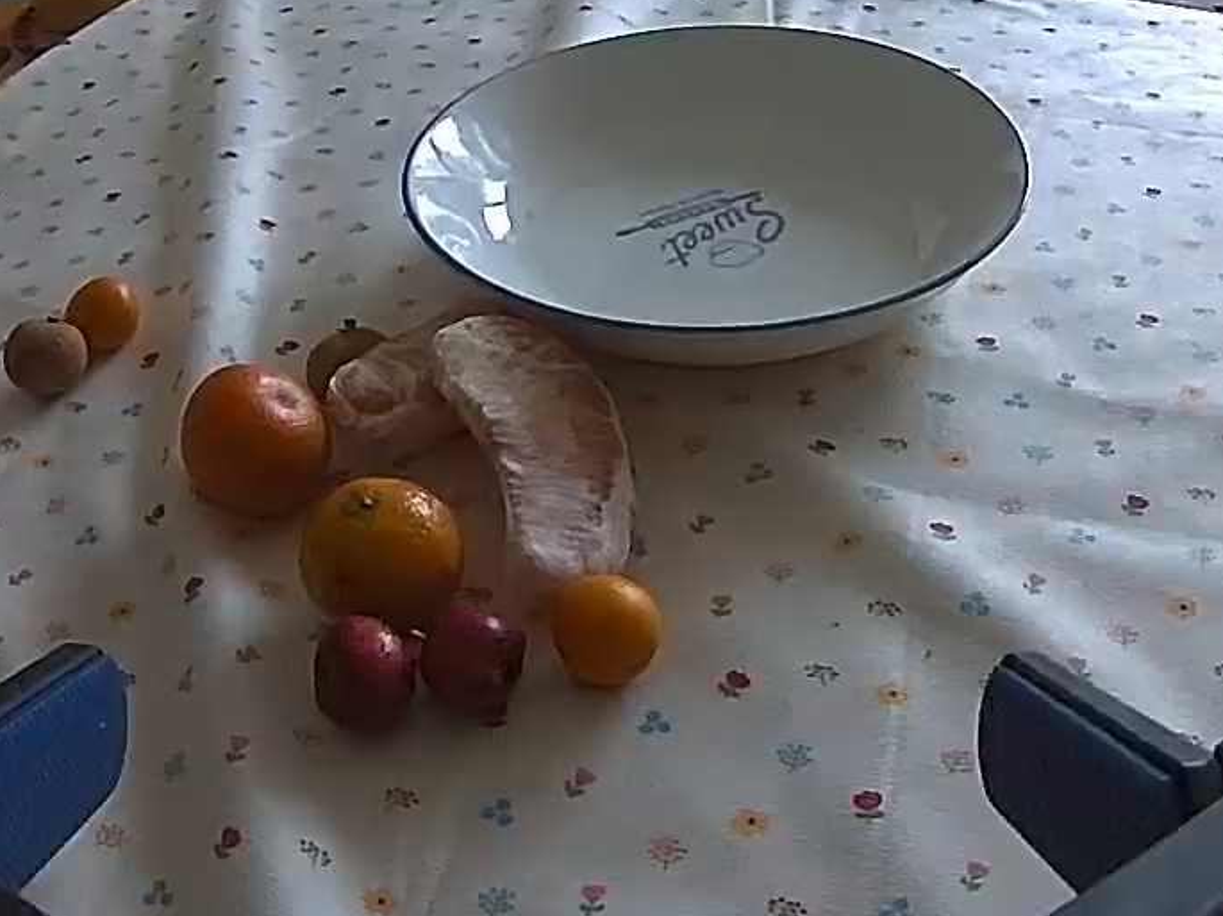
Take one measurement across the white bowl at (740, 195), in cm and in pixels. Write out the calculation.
True span ≈ 20.0 cm
Opposite edges: (404, 195), (1023, 195)
Span in the image = 1023 − 404 = 619 px
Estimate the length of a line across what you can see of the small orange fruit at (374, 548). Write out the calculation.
True span ≈ 4.0 cm
Opposite edges: (302, 536), (464, 563)
Span in the image = √((464 − 302)² + (563 − 536)²) = 164 px
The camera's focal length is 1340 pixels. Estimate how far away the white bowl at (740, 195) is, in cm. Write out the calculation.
Distance = focal length × true span / span in the image = 1340 × 20.0 / 619 = 43.3 cm
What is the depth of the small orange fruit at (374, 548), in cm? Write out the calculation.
Distance = focal length × true span / span in the image = 1340 × 4.0 / 164 = 32.7 cm
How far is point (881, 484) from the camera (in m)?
0.351
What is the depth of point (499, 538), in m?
0.349
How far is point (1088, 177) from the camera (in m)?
0.473
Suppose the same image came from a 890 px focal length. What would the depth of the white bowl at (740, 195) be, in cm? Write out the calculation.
Distance = focal length × true span / span in the image = 890 × 20.0 / 619 = 28.8 cm
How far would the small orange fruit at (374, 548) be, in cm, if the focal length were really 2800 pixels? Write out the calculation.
Distance = focal length × true span / span in the image = 2800 × 4.0 / 164 = 68.3 cm
